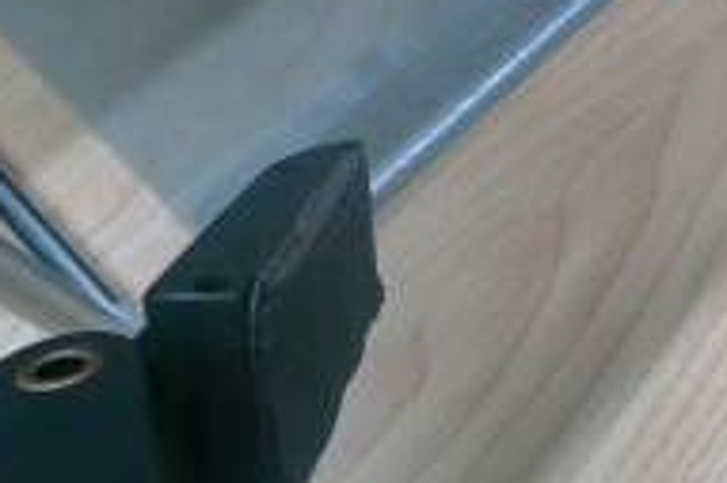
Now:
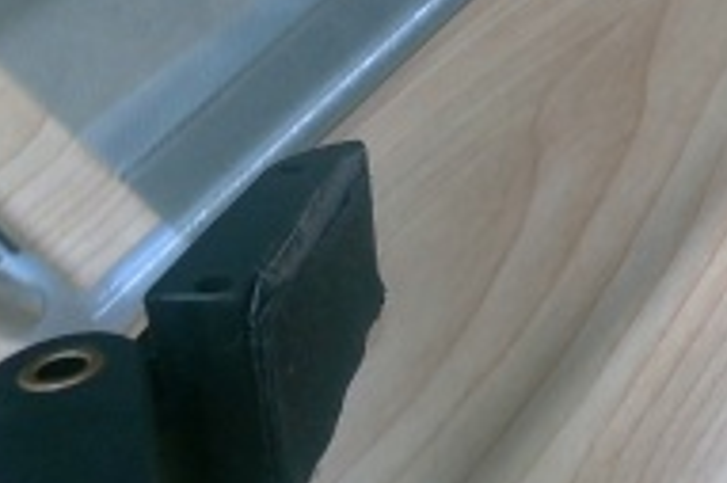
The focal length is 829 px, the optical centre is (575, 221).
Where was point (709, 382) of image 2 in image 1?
[710, 432]
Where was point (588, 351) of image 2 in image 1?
[604, 402]
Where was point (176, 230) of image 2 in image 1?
hidden
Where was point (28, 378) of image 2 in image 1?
on the gripper
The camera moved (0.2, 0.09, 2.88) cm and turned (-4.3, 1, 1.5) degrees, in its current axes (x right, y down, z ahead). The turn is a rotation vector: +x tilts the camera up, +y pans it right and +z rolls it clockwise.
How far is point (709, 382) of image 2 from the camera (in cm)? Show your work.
Match in image 1: (710, 432)
Lens distortion: small
With the camera's turn undone = (710, 432) rotated by (4.3, -1, -1.5) degrees = (698, 363)
Shift in y = 363 - 382 = -19 px
Pixels from centre = 363 - 221 = 142 px
Depth = (focal length * move down - pixels from centre * move ahead) / shift = (829 * 0.09 - 142 * 2.88) / (-19) = (74.61 - 408.96) / (-19) = -334.35 / (-19) = 17.6 cm
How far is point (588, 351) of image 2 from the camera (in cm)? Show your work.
Match in image 1: (604, 402)
Lens distortion: small
With the camera's turn undone = (604, 402) rotated by (4.3, -1, -1.5) degrees = (593, 337)
Shift in y = 337 - 351 = -14 px
Pixels from centre = 337 - 221 = 116 px
Depth = (focal length * move down - pixels from centre * move ahead) / shift = (829 * 0.09 - 116 * 2.88) / (-14) = (74.61 - 334.08) / (-14) = -259.47 / (-14) = 18.5 cm
